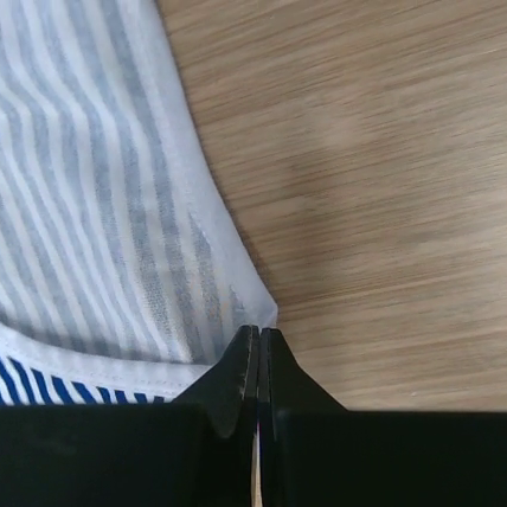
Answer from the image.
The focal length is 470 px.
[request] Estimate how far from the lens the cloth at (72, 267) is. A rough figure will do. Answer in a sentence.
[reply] I'd say 167 mm.
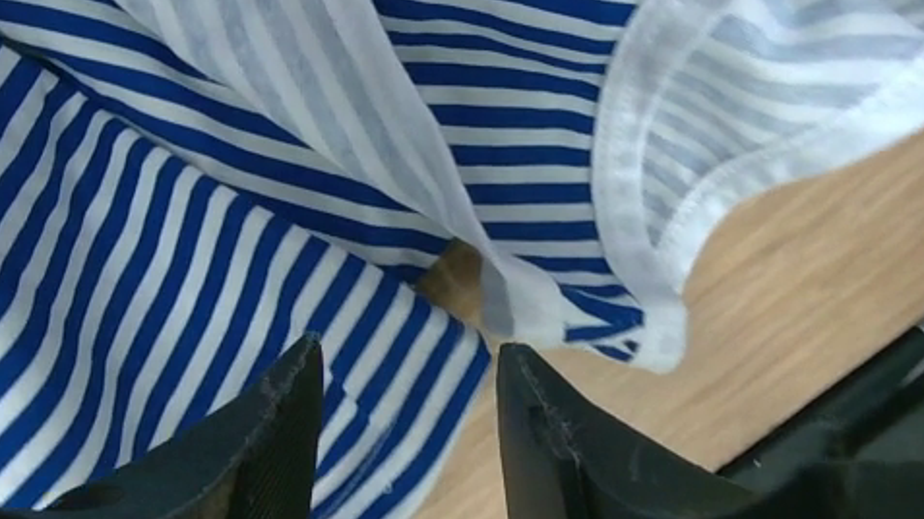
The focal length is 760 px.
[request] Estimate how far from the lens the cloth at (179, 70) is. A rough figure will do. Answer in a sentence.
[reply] I'd say 178 mm.
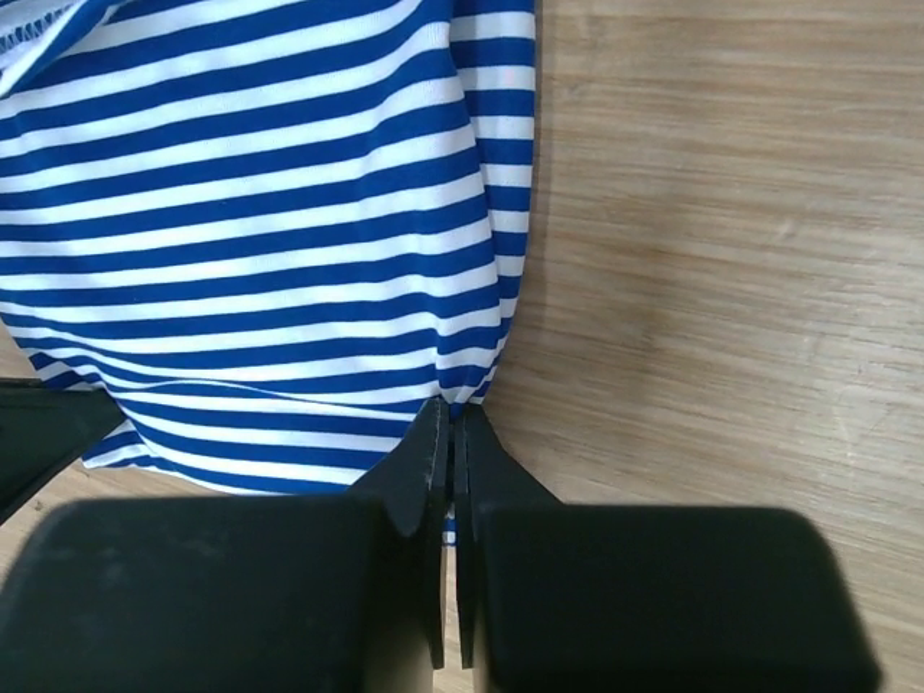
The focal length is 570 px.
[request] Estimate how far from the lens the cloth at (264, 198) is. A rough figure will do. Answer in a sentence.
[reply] I'd say 148 mm.
